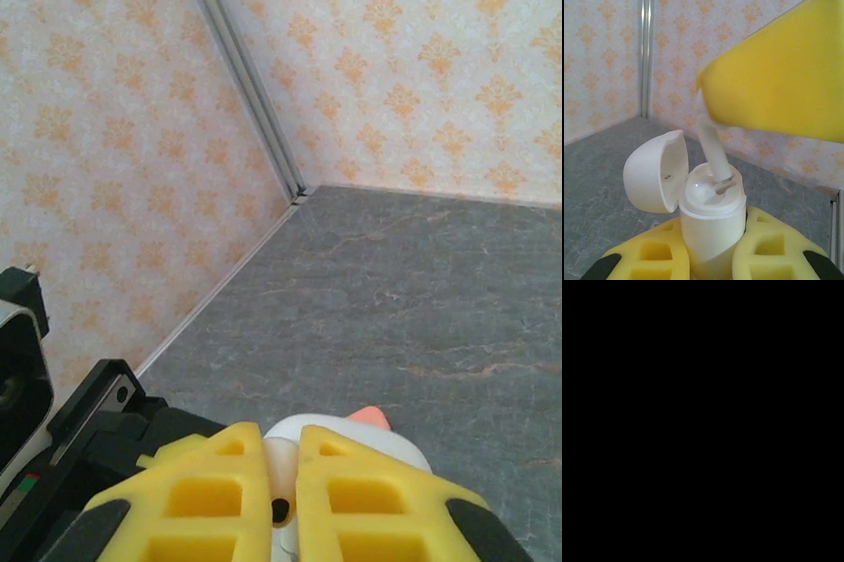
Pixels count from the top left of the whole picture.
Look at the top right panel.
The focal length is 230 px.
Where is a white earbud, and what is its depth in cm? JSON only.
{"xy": [716, 151], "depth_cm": 7.0}
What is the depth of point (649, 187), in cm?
6.2
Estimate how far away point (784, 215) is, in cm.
54.7
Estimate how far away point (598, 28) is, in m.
0.623
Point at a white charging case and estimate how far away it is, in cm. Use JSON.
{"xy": [712, 224], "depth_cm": 6.2}
